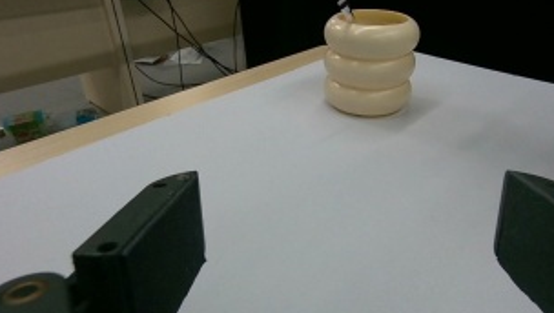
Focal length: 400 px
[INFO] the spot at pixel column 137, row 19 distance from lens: 163.4 cm
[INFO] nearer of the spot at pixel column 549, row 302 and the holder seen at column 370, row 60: the spot at pixel column 549, row 302
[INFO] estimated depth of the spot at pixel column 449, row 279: 23.9 cm
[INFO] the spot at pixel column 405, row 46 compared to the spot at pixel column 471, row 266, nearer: the spot at pixel column 471, row 266
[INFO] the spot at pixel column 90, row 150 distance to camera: 39.8 cm
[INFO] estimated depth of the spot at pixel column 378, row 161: 36.1 cm
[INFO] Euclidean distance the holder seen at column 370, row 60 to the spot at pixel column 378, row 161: 11.2 cm
